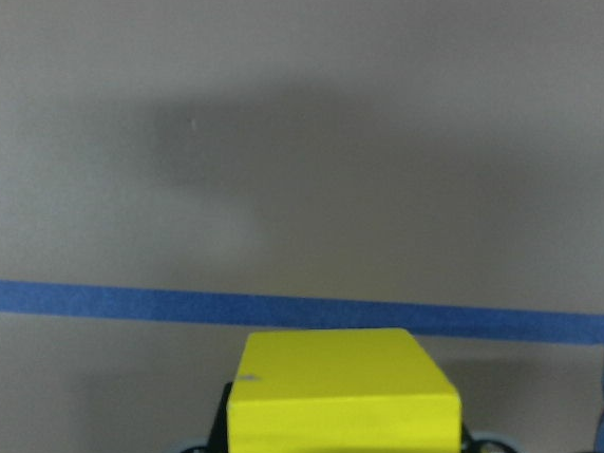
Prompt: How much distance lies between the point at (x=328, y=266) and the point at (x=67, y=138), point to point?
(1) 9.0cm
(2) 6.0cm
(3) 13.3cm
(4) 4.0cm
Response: 1

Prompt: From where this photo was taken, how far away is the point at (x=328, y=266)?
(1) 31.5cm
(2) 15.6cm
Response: 2

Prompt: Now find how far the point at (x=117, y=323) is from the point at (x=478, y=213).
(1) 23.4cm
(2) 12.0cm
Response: 2

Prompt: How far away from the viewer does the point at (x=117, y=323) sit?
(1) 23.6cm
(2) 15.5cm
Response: 2

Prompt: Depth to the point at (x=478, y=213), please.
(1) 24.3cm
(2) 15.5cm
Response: 2

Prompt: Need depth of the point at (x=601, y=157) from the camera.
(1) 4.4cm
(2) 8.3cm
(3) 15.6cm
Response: 3

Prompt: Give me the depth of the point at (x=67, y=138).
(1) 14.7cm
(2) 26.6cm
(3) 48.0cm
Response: 1

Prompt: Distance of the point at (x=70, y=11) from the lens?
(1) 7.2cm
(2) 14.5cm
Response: 2

